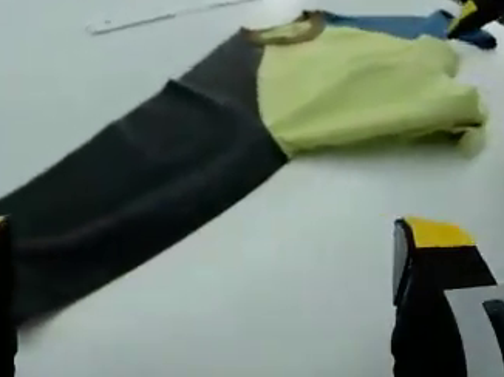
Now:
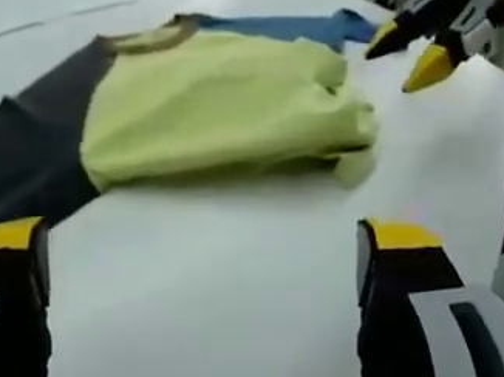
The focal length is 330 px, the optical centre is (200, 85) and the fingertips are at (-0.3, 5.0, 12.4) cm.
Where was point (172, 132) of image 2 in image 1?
[344, 108]
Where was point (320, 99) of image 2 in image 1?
[450, 85]
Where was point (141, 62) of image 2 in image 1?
[289, 52]
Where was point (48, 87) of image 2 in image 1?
[210, 72]
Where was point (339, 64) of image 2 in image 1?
[454, 57]
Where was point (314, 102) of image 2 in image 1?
[446, 87]
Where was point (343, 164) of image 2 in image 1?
[467, 137]
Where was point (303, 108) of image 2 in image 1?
[440, 91]
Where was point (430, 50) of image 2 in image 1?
out of view
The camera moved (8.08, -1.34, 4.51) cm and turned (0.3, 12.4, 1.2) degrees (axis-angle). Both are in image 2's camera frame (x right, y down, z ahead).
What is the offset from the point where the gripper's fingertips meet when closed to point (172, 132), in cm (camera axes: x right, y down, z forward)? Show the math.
In image 1: (344, 108)
Lens distortion: too large to triangulate
Estimated depth ≈ 23.2 cm
Right of the camera = (x − centre x) × depth ÷ focal length = (172 − 200) × 23.2 ÷ 330 = -2.0 cm
Down from the camera = (y − centre y) × depth ÷ focal length = (132 − 85) × 23.2 ÷ 330 = 3.3 cm
From the fingertips = (right, down, depth) − fingertips = (-2.0, 3.3, 23.2) − (-0.3, 5.0, 12.4) = (-1.7, -1.7, 10.8) cm
Would the fingertips close on that exact spot? no
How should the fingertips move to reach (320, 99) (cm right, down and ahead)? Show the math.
In image 1: (450, 85)
Lens distortion: too large to triangulate
Estimated depth ≈ 23.0 cm
Right of the camera ≈ 8.8 cm
Down from the camera ≈ 1.1 cm
From the fingertips = (right, down, depth) − fingertips = (8.8, 1.1, 23.0) − (-0.3, 5.0, 12.4) = (9.1, -3.9, 10.6) cm
Would the fingertips close on that exact spot? no
